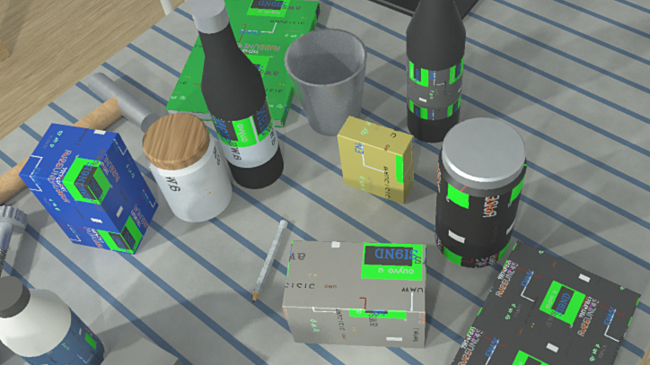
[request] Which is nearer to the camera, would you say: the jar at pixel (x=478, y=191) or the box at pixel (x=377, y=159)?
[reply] The jar.
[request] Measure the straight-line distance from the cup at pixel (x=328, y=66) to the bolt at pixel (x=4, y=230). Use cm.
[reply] 39.5 centimeters.
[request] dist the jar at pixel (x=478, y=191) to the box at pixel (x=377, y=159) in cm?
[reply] 14.1 centimeters.
